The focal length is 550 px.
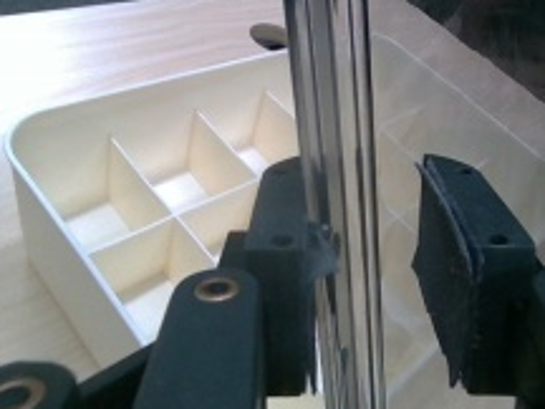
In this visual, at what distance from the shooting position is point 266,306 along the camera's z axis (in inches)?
3.10

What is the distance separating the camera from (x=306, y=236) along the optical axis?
0.272 ft

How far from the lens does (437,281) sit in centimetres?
9.1

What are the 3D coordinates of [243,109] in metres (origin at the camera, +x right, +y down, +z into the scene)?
(-0.019, -0.064, 0.368)

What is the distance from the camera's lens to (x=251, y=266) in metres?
0.078

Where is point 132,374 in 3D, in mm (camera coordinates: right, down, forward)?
(-17, 21, 70)

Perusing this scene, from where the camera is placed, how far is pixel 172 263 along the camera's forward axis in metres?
0.299

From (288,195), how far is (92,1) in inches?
69.93

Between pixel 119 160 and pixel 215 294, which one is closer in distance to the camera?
pixel 215 294

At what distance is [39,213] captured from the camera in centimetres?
24.4

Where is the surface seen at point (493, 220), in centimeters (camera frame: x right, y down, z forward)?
(3.3, 0.2, 7.9)

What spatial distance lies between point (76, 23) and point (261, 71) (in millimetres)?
186

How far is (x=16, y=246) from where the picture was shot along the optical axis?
11.92 inches

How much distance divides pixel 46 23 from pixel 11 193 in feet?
0.584

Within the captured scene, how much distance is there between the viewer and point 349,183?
8.1 cm

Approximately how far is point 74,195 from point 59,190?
0.035 ft

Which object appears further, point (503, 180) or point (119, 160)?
point (119, 160)

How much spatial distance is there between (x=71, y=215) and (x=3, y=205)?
37 mm

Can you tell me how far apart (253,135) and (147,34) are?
153mm

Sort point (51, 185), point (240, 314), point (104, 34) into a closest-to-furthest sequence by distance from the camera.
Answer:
1. point (240, 314)
2. point (51, 185)
3. point (104, 34)

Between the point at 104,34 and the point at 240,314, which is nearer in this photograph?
the point at 240,314

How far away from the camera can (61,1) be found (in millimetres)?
1607

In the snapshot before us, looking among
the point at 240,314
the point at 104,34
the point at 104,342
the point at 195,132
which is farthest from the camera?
the point at 104,34
